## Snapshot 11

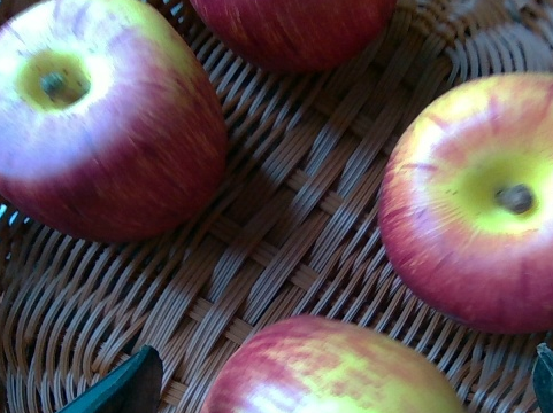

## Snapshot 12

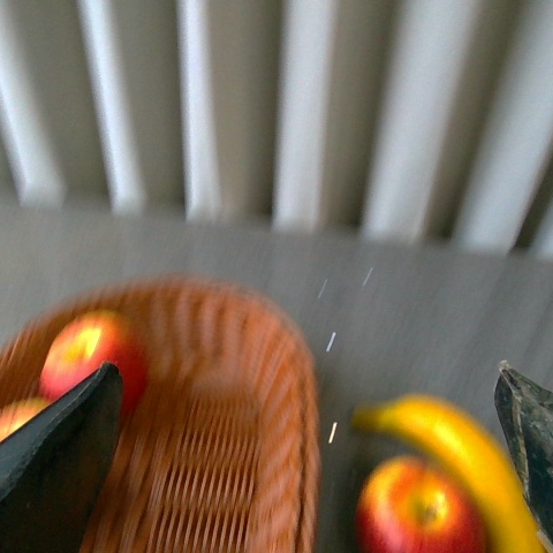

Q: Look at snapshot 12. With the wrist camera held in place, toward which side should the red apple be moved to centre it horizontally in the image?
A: right
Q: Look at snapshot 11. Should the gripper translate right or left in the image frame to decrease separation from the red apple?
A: right
